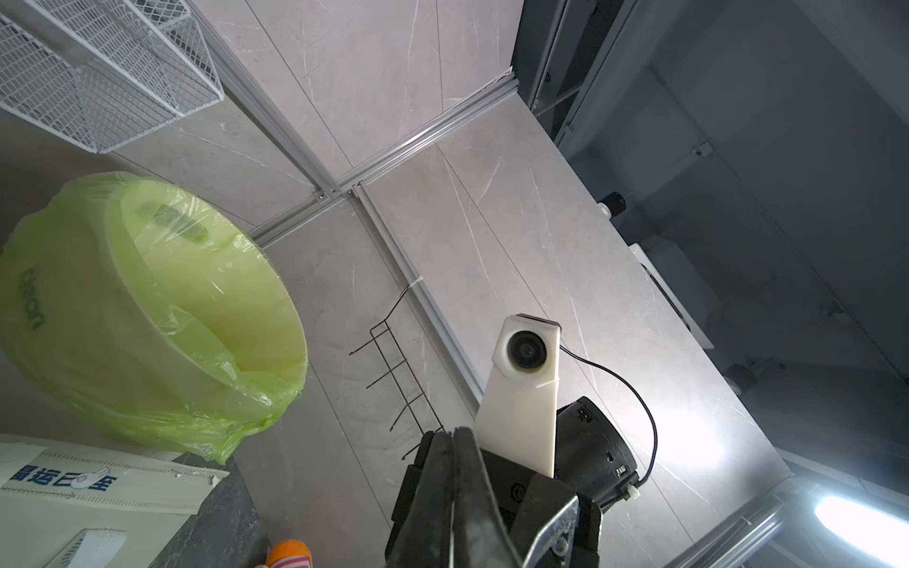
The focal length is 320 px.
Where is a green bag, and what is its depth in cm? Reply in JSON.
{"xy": [149, 320], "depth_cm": 24.0}
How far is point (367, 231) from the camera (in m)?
0.77
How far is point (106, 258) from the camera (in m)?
0.24
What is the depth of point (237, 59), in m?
0.41
